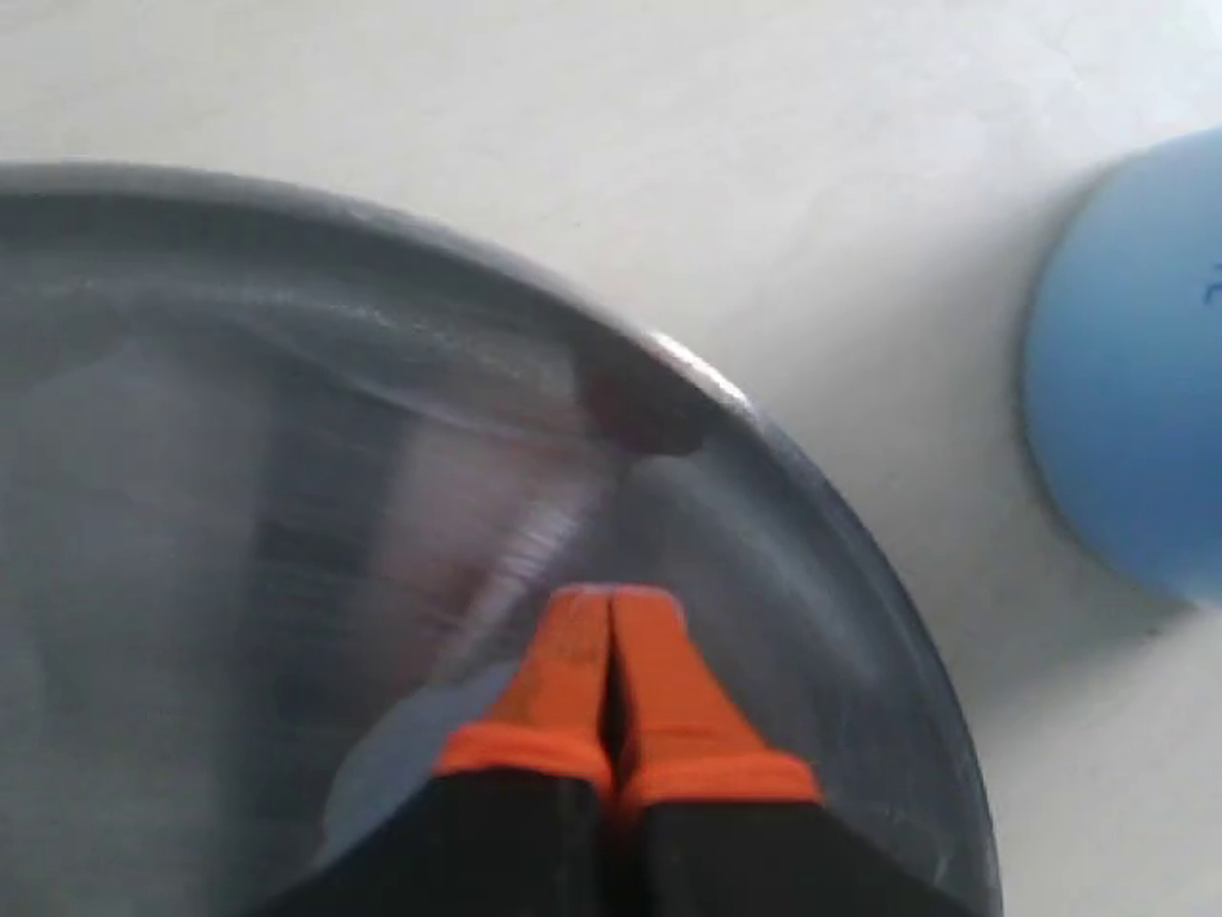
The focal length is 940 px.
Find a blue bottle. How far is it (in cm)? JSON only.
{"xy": [1121, 362], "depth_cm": 14.4}
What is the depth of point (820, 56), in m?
0.154
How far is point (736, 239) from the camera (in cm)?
15.3
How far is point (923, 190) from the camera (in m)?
0.161
